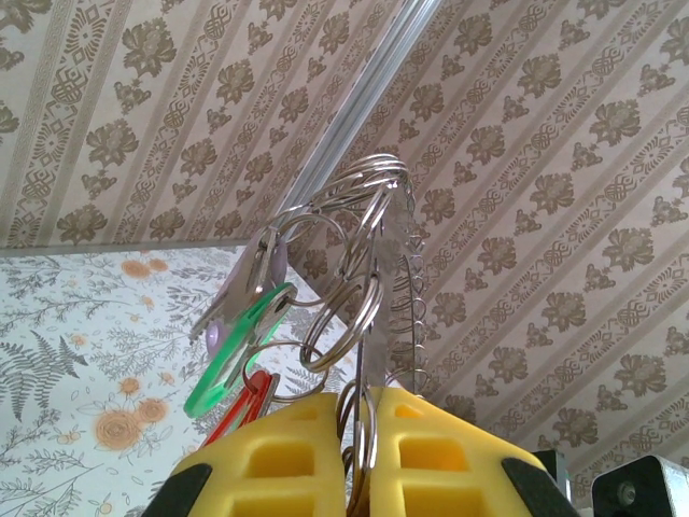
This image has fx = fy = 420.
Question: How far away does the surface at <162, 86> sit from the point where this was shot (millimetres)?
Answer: roughly 549 mm

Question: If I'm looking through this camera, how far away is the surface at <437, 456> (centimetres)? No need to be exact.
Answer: roughly 7 cm

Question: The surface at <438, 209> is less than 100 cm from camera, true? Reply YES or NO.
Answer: YES

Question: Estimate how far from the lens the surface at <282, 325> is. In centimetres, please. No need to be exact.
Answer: roughly 72 cm

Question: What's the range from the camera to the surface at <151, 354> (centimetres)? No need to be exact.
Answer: roughly 52 cm

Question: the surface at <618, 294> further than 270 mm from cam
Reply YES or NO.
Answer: YES

